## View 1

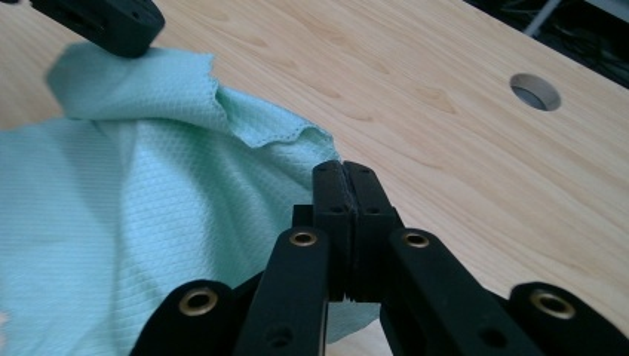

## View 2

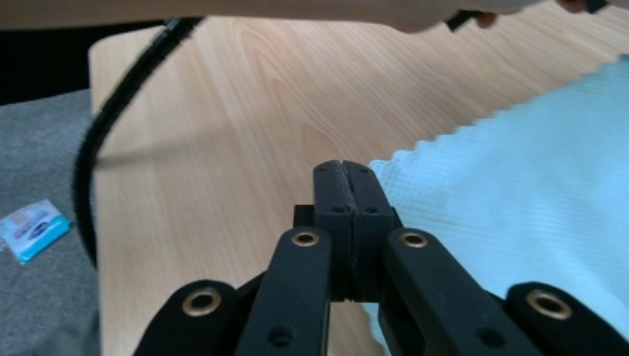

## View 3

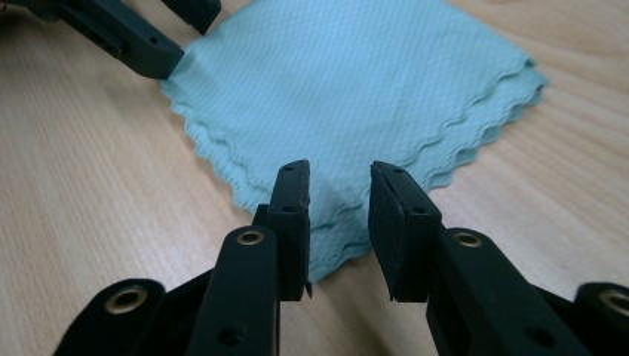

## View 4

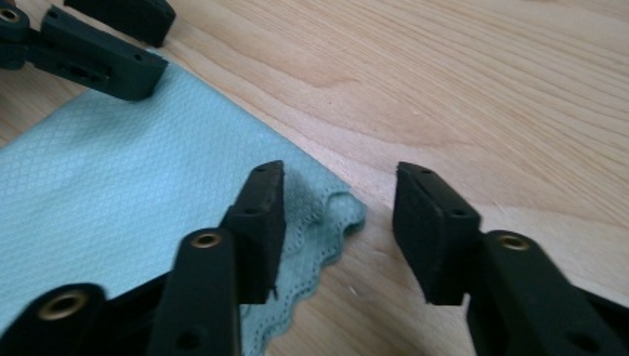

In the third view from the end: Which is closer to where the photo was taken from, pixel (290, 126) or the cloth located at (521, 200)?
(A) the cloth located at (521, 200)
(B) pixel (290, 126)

A

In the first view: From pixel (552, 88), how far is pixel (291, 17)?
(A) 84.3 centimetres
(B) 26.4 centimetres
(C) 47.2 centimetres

B

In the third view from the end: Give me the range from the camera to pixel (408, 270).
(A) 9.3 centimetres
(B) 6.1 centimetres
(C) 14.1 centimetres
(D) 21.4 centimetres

B

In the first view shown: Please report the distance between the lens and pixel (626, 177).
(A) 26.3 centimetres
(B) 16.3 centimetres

A

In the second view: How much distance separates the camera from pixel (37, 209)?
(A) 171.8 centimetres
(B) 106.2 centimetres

B

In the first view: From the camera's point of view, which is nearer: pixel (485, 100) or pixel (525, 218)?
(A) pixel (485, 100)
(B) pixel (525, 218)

B

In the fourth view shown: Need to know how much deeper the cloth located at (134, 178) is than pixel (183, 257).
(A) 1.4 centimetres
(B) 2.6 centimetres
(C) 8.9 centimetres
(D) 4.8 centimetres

D

